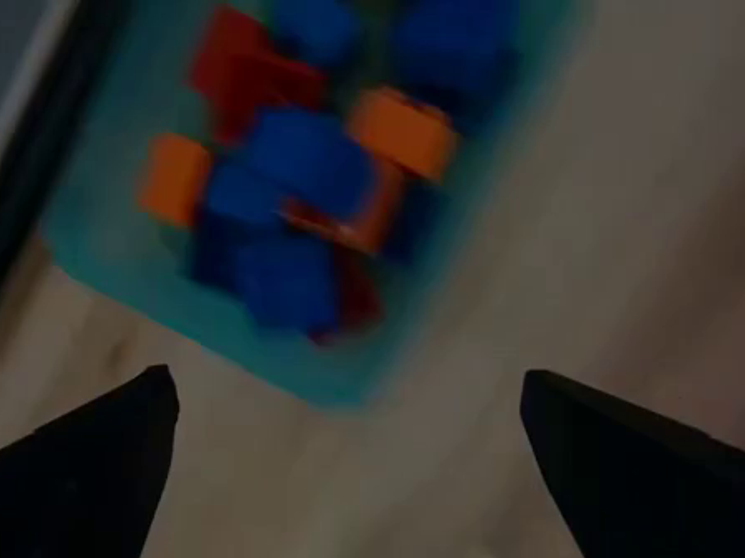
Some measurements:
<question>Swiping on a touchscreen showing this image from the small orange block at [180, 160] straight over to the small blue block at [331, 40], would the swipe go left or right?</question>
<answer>right</answer>
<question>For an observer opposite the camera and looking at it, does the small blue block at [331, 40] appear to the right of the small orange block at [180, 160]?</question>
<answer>no</answer>
